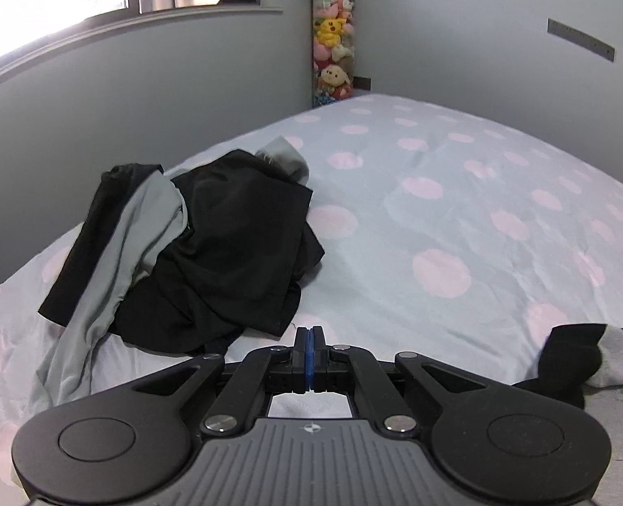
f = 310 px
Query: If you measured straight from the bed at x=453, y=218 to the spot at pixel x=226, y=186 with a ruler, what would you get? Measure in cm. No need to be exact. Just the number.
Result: 30
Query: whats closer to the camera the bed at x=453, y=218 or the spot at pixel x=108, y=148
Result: bed at x=453, y=218
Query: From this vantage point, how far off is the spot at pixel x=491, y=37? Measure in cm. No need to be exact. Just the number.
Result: 110
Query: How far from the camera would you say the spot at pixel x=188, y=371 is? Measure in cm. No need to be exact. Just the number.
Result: 8
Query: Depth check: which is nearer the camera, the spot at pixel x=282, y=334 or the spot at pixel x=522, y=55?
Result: spot at pixel x=282, y=334
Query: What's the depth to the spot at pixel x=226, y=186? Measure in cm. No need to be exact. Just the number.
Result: 36
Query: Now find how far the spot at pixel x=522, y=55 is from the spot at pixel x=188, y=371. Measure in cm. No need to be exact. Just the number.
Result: 184
